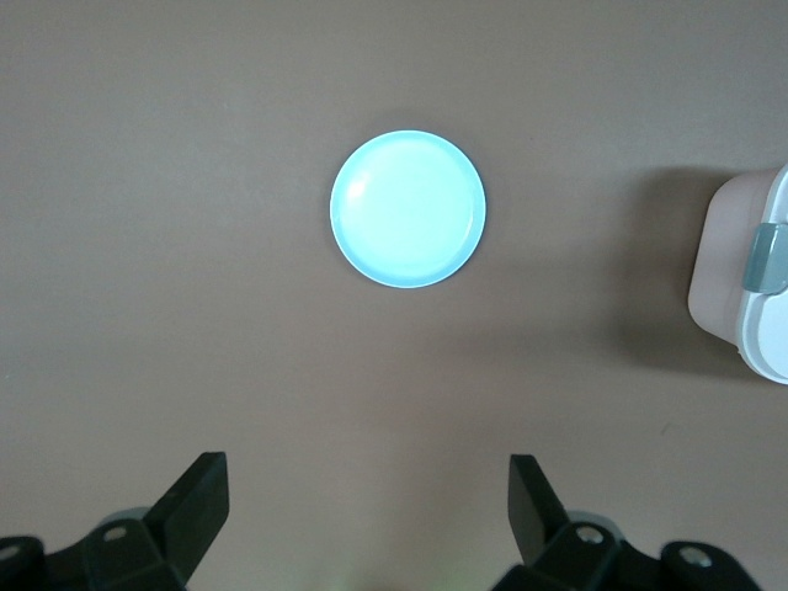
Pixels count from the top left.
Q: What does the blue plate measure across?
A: 7.3in
